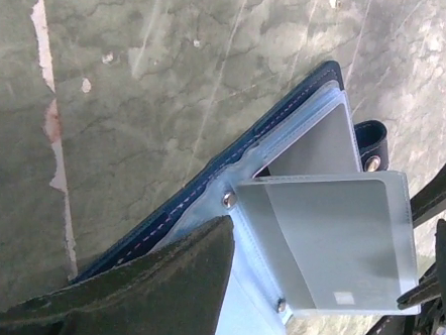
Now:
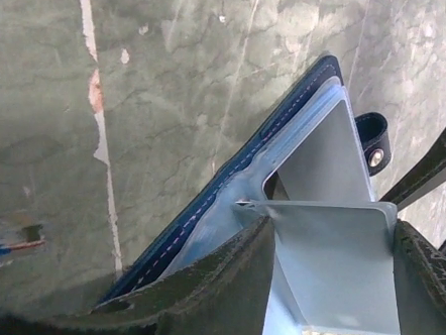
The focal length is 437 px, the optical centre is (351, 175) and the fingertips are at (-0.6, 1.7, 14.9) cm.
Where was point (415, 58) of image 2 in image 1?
[417, 71]
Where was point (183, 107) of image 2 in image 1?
[150, 133]
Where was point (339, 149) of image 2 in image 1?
[331, 155]
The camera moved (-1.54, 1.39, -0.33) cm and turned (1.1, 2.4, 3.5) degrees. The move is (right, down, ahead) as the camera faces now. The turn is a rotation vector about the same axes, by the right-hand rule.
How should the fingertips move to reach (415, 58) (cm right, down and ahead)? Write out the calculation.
Same point in image 1: (417, 71)
Lens distortion: small
With the camera's turn undone = (417, 71) rotated by (-1.1, -2.4, -3.5) degrees = (392, 77)
Shift in x = 392 - 415 = -23 px
Pixels from centre = 392 - 351 = 41 px
Depth = (focal length * move right - pixels from centre * move ahead) / shift = (437 * (-1.54) - 41 * (-0.33)) / (-23) = (-672.98 - (-13.53)) / (-23) = -659.45 / (-23) = 28.7 cm
Right of the camera = (x - centre x) * depth / focal length = (415 - 351) * 28.7 / 437 = 4.2 cm
Down from the camera = (y - centre y) * depth / focal length = (58 - 175) * 28.7 / 437 = -7.7 cm
Offset = (right, down, depth) - fingertips = (4.2, -7.7, 28.7) - (-0.6, 1.7, 14.9) = (4.8, -9.4, 13.8) cm
Is that point where the fingertips would close? no
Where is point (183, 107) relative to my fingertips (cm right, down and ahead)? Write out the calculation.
Same point in image 1: (150, 133)
Lens distortion: small
With the camera's turn undone = (150, 133) rotated by (-1.1, -2.4, -3.5) degrees = (126, 154)
Shift in x = 126 - 183 = -57 px
Pixels from centre = 126 - 351 = -225 px
Depth = (focal length * move right - pixels from centre * move ahead) / shift = (437 * (-1.54) - (-225) * (-0.33)) / (-57) = (-672.98 - 74.25) / (-57) = -747.23 / (-57) = 13.1 cm
Right of the camera = (x - centre x) * depth / focal length = (183 - 351) * 13.1 / 437 = -5.0 cm
Down from the camera = (y - centre y) * depth / focal length = (107 - 175) * 13.1 / 437 = -2.0 cm
Offset = (right, down, depth) - fingertips = (-5.0, -2.0, 13.1) - (-0.6, 1.7, 14.9) = (-4.4, -3.7, -1.8) cm
Is that point where the fingertips would close? no
